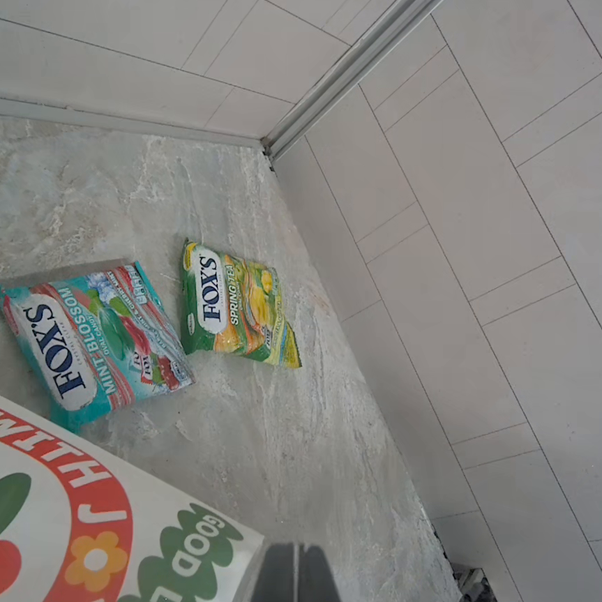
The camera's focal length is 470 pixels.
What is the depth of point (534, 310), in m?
0.620
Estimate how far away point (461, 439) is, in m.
0.707
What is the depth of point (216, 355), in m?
0.543
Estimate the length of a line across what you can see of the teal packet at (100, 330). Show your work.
Actual size ≈ 14.6 cm
Opposite edges: (29, 359), (162, 306)
Apparent size = √((162 - 29)² + (359 - 306)²) = 143 px
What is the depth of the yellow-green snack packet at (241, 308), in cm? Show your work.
Actual size ≈ 12.1 cm
Opposite edges: (235, 353), (248, 261)
Apparent size = √((248 - 235)² + (353 - 261)²) = 93 px
Depth = focal length × actual size / apparent size = 470 × 12.1 / 93 = 61.2 cm
